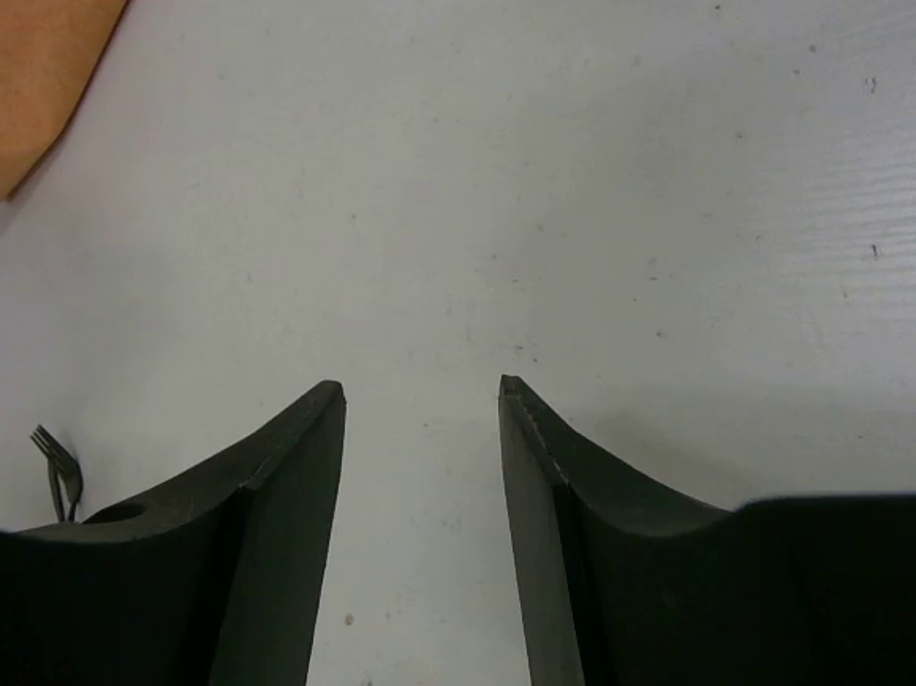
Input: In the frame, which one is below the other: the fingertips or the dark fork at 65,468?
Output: the dark fork at 65,468
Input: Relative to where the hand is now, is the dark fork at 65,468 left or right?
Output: left
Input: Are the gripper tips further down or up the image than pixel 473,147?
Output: down
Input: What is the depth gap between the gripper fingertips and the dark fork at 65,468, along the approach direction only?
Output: 12.0 cm
